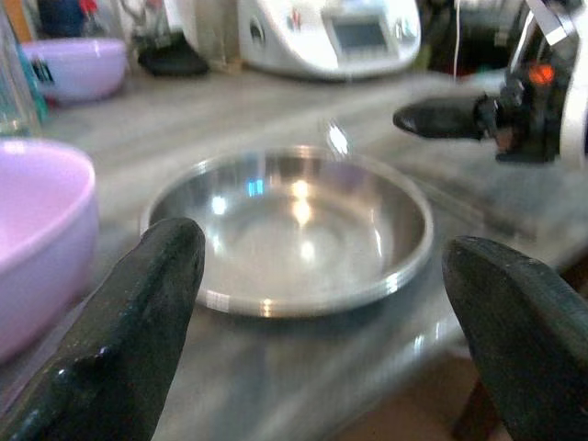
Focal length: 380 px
Q1. Estimate how far from the lens point <457, 120> is. [inches] Tell me briefly.
A1. Close to 9.6 in.

Q2. How far does the camera sit from point <257, 406> in inches? Tell me briefly.
A2. Close to 5.8 in.

Q3. Work out how far point <415, 231> is from point <554, 378>. [inches] Tell me briefly.
A3. Estimated: 6.0 in.

